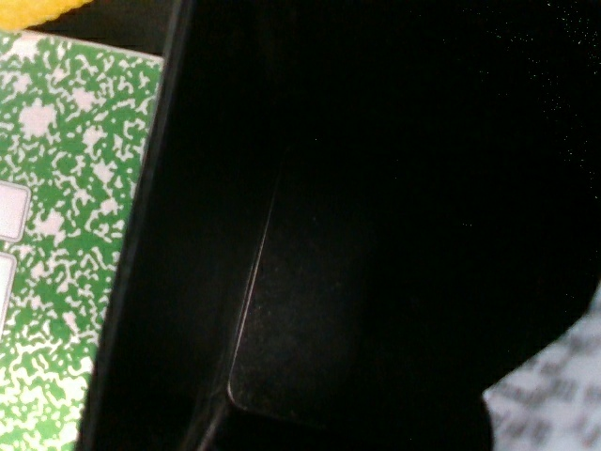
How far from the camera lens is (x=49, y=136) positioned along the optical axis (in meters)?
0.181

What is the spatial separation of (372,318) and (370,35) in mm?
117

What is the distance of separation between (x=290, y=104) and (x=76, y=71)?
83 mm

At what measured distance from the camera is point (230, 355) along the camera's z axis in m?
0.186

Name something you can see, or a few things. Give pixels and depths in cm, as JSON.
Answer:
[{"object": "green speckled notebook", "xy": [66, 236], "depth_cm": 18.1}]

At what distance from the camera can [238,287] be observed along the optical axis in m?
0.175

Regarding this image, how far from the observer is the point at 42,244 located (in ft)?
0.595

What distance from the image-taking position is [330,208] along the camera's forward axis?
0.604 ft

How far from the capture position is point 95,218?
181 millimetres

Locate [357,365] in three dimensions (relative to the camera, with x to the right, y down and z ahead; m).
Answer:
(0.018, 0.045, 0.185)

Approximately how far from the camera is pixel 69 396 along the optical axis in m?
0.182

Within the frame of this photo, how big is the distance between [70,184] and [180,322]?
10.4cm

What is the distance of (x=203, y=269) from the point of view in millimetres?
105

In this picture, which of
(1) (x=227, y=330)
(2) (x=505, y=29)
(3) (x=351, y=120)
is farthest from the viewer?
(1) (x=227, y=330)

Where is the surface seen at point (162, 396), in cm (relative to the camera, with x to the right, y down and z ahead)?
(-2.3, 2.8, 9.7)

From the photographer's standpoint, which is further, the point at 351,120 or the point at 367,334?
the point at 367,334

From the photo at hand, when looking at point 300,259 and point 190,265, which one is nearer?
point 190,265

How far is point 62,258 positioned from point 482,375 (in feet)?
0.453
